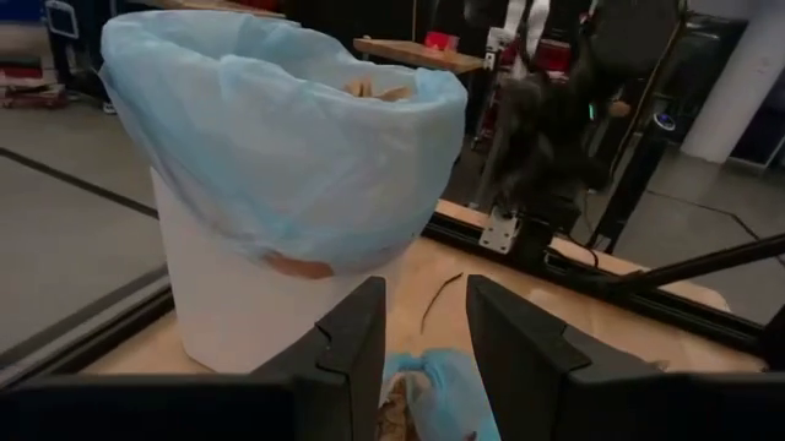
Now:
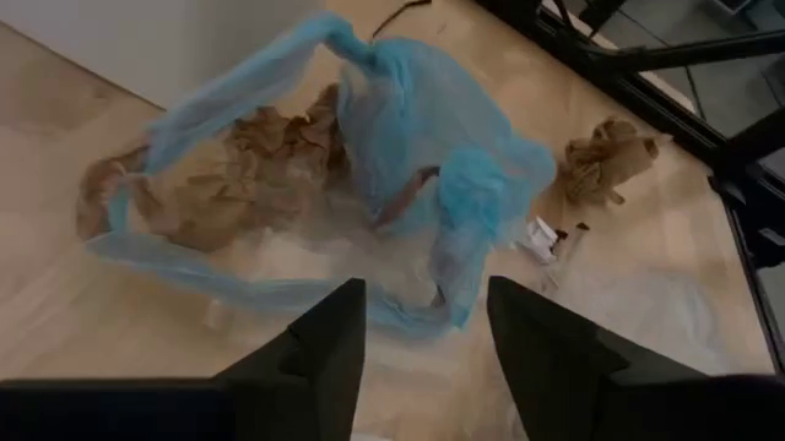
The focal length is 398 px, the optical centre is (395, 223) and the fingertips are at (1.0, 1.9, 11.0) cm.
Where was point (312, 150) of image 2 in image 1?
[394, 428]
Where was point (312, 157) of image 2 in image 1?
[395, 433]
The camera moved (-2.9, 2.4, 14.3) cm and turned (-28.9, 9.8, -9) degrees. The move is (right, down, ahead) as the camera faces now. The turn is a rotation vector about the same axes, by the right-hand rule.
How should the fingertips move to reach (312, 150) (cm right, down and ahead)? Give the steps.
In image 1: (394, 428)
Lens distortion: small
With the camera's turn undone = (394, 428) rotated by (28.9, -9.8, 9) degrees = (314, 206)
Disparity in y = 206 − 150 = 56 px
Pixels from centre = 206 − 223 = -17 px
Depth = (focal length × move down − pixels from centre × move ahead) ÷ disparity = (398 × 2.4 − (-17) × 14.3) ÷ 56 = (955.2 − (-243.1)) ÷ 56 = 1198.3 ÷ 56 = 21.4 cm
Right of the camera = (x − centre x) × depth ÷ focal length = (312 − 395) × 21.4 ÷ 398 = -4.5 cm
Down from the camera = (y − centre y) × depth ÷ focal length = (150 − 223) × 21.4 ÷ 398 = -3.9 cm
Offset = (right, down, depth) − fingertips = (-4.5, -3.9, 21.4) − (1.0, 1.9, 11.0) = (-5.5, -5.8, 10.4) cm
Between the fingers? no
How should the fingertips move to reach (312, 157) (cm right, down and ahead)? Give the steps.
In image 1: (395, 433)
Lens distortion: small
With the camera's turn undone = (395, 433) rotated by (28.9, -9.8, 9) degrees = (314, 210)
Disparity in y = 210 − 157 = 53 px
Pixels from centre = 210 − 223 = -13 px
Depth = (focal length × move down − pixels from centre × move ahead) ÷ disparity = (398 × 2.4 − (-13) × 14.3) ÷ 53 = (955.2 − (-185.9)) ÷ 53 = 1141.1 ÷ 53 = 21.5 cm
Right of the camera = (x − centre x) × depth ÷ focal length = (312 − 395) × 21.5 ÷ 398 = -4.5 cm
Down from the camera = (y − centre y) × depth ÷ focal length = (157 − 223) × 21.5 ÷ 398 = -3.6 cm
Offset = (right, down, depth) − fingertips = (-4.5, -3.6, 21.5) − (1.0, 1.9, 11.0) = (-5.5, -5.5, 10.5) cm
Between the fingers? no
